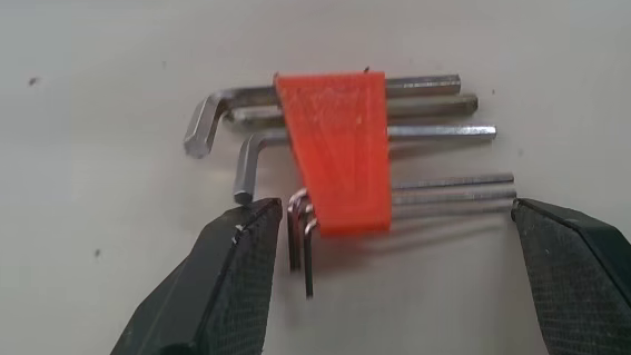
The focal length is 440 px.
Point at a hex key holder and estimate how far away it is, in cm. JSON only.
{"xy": [198, 138], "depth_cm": 10.2}
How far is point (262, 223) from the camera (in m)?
0.09
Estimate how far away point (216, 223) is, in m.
0.08
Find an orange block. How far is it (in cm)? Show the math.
Pixel: (335, 112)
Edge pixels: (295, 156), (388, 151)
Apparent span = √((388 - 295)² + (156 - 151)²) = 93 px
Actual span ≈ 2.0 cm
Depth = focal length × actual span / apparent span = 440 × 2.0 / 93 = 9.5 cm
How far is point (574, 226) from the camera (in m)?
0.08
